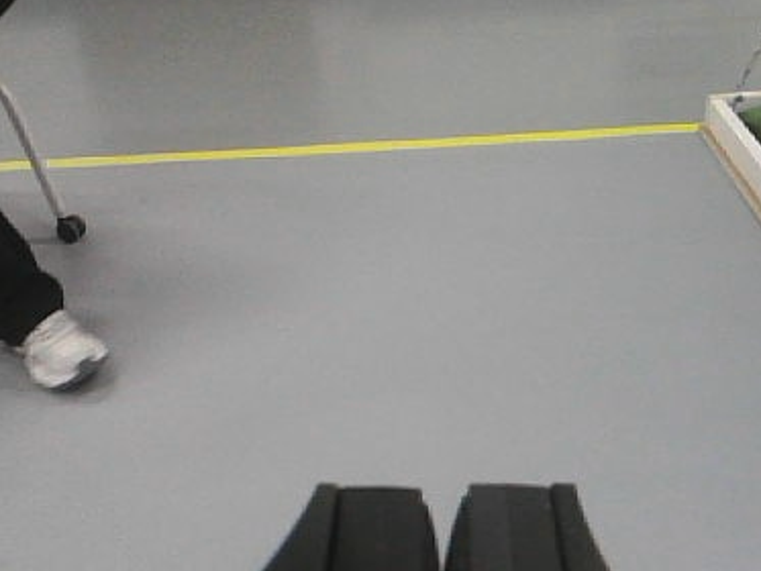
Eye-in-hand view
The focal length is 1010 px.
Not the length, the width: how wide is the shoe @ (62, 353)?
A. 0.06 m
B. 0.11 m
B
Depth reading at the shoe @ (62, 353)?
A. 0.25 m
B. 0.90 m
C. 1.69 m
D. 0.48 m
C
